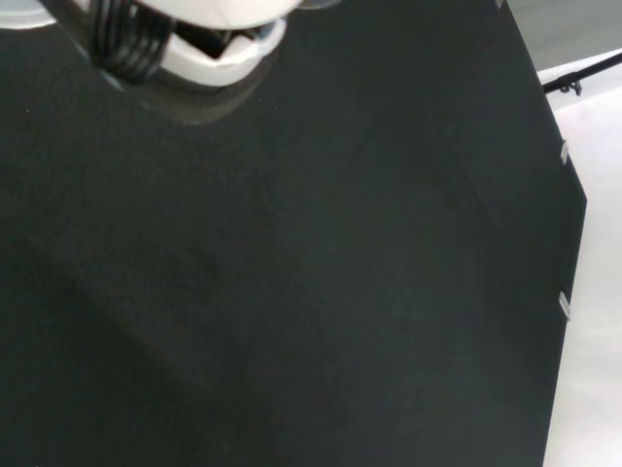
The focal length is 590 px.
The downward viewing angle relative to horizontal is 40°.
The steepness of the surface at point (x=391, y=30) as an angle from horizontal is 0°.
